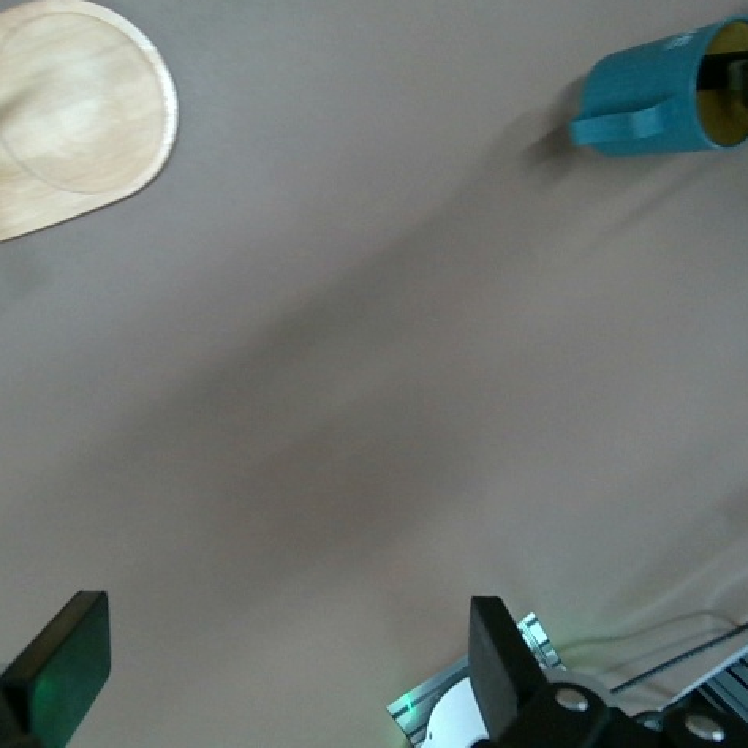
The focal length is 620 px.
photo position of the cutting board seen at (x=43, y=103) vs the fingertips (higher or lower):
higher
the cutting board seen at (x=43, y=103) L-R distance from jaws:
left 19cm
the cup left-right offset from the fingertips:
right 23cm
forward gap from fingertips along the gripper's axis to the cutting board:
28cm
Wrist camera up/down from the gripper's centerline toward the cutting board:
up
